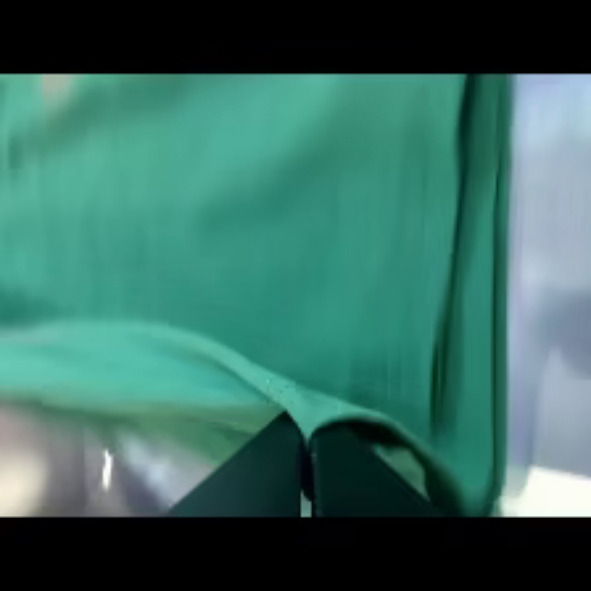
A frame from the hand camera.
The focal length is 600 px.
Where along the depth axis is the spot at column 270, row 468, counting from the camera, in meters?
0.122 meters
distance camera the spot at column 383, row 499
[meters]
0.109 meters
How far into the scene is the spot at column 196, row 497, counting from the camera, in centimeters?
11.1 centimeters
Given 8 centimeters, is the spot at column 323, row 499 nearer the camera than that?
No
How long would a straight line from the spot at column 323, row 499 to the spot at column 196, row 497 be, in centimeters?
2.4 centimeters
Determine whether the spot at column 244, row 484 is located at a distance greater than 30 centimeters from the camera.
No
